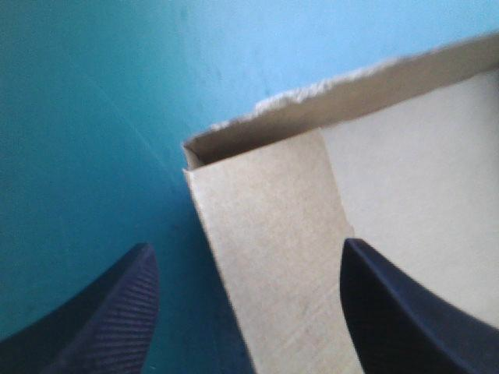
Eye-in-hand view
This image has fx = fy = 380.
The gripper tips — how far from the box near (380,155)? Reply in plain English. -> That's about 17.5 cm.
